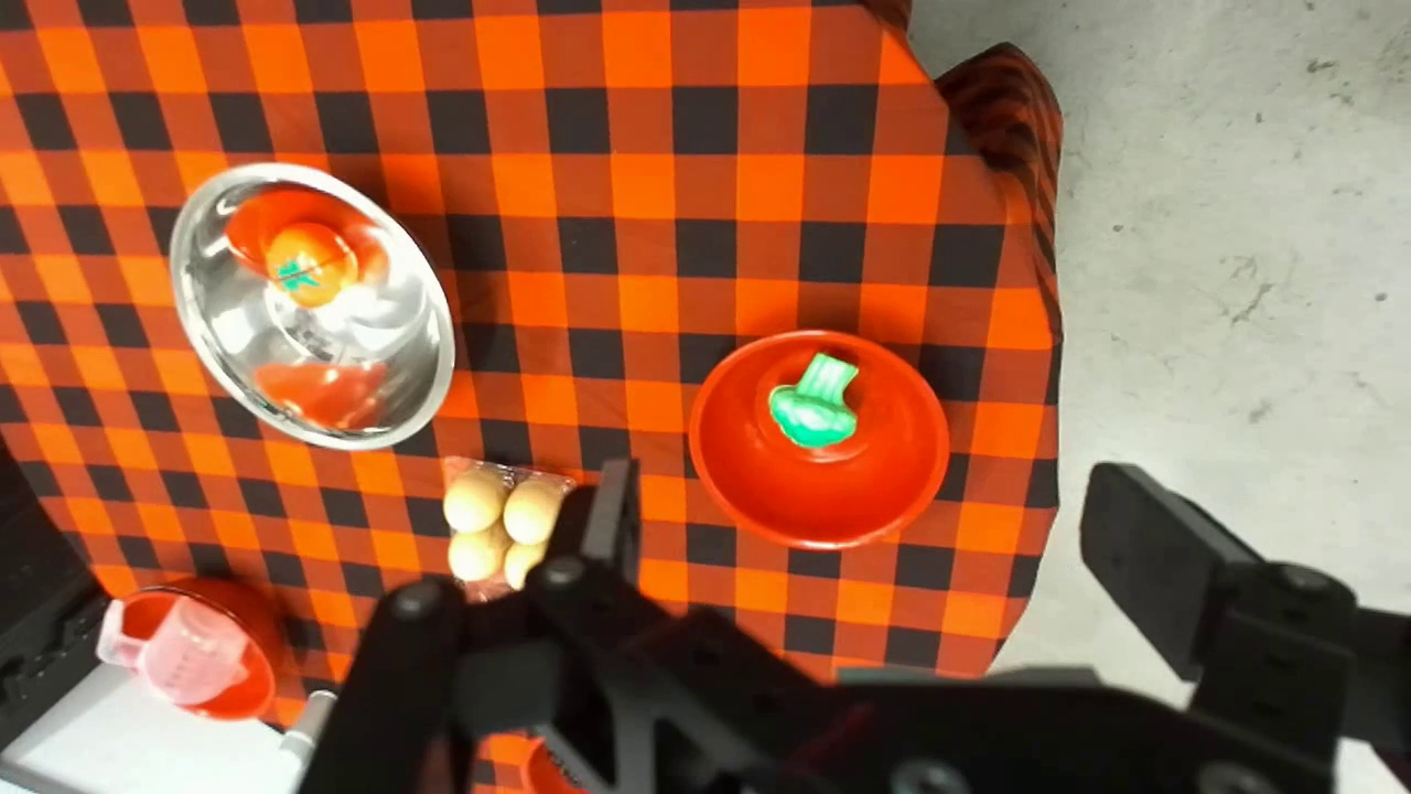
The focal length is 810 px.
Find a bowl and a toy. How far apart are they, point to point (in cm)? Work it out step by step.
Bowl: at (804, 501), depth ~ 56.9 cm
Toy: at (817, 416), depth ~ 51.2 cm
Gap across the image ~ 6.1 cm
Depth gap = 56.9 - 51.2 = 5.7 cm
Straight-line distance = sqrt(gap across the image**2 + depth gap**2) = sqrt(6.1**2 + 5.7**2) = 8.3 cm
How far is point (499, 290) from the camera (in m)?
0.573
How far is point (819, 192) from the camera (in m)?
0.496
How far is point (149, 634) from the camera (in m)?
0.798
